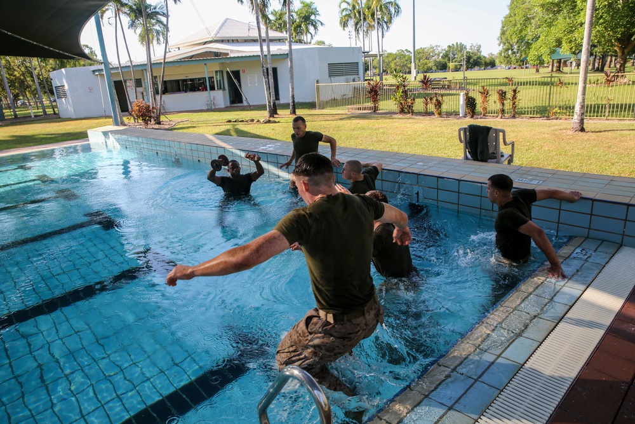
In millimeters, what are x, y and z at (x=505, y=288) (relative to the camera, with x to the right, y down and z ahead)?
(2024, 826, 4480)

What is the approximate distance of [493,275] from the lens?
4762mm

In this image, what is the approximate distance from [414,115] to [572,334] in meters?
15.9

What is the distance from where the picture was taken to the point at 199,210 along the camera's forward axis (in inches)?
322

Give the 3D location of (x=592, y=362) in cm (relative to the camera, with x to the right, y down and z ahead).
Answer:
(190, 104, 288)

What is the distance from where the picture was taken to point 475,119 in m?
15.4

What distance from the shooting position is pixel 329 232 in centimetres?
237

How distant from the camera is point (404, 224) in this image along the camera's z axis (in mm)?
3148

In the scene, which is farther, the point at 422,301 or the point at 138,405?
the point at 422,301

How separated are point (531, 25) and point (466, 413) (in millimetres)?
36537

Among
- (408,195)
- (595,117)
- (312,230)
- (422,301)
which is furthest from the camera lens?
(595,117)

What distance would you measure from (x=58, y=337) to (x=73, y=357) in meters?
0.53

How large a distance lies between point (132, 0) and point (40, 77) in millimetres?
27249

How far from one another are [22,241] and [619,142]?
1261 cm

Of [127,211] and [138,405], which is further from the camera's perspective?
[127,211]

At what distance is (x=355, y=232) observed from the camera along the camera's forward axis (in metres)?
2.46

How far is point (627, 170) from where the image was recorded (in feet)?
23.8

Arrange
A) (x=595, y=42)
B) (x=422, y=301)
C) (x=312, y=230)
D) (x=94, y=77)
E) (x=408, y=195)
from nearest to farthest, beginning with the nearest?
(x=312, y=230), (x=422, y=301), (x=408, y=195), (x=595, y=42), (x=94, y=77)

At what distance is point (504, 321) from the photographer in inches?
136

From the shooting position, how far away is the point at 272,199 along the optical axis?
8461mm

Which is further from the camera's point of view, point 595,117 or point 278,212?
point 595,117

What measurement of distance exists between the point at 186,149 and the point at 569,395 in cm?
1179

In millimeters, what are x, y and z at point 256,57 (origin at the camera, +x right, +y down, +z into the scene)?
(-4029, -10253, 27688)
